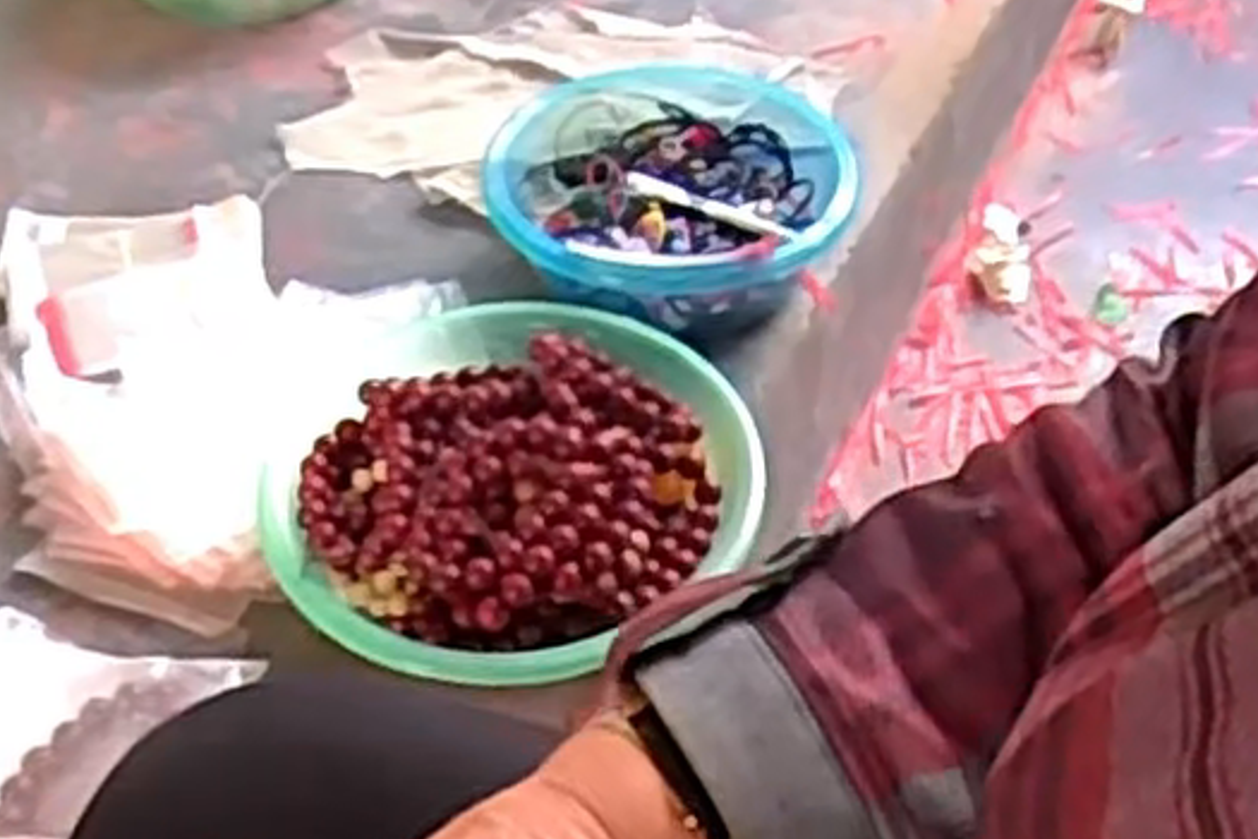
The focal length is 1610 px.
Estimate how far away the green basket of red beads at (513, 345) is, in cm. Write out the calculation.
Edge pixels: (259, 493), (767, 493)
Actual span: about 25.3 cm
Apparent span = 767 - 259 = 508 px
Depth = focal length * actual span / apparent span = 1610 * 25.3 / 508 = 80.2 cm
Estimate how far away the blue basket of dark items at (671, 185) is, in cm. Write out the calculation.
Edge pixels: (480, 189), (864, 189)
Actual span: about 24.5 cm
Apparent span = 864 - 480 = 384 px
Depth = focal length * actual span / apparent span = 1610 * 24.5 / 384 = 102.7 cm
